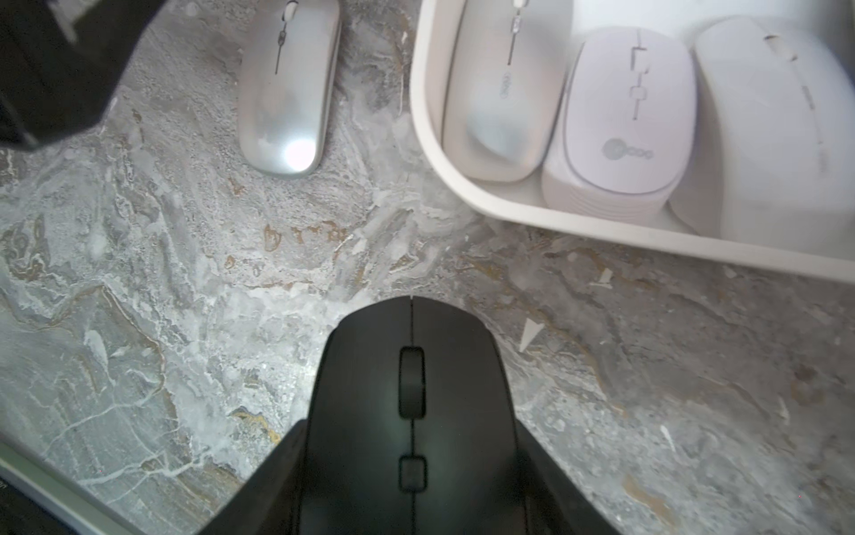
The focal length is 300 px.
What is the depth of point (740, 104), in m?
0.131
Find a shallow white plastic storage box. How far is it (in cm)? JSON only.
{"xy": [681, 19], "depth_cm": 16.0}
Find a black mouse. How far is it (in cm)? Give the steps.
Pixel: (425, 442)
Opposite edges: (309, 416), (514, 416)
Span in pixels = 514 - 309 = 205 px
Real span ~ 5.3 cm
Distance = focal length * real span / span in pixels = 300 * 5.3 / 205 = 7.8 cm
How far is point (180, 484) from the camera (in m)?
0.200
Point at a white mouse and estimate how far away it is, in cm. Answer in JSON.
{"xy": [764, 157], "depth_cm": 12.9}
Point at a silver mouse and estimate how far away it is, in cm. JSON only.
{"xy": [292, 51], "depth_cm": 17.4}
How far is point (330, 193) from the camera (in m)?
0.193
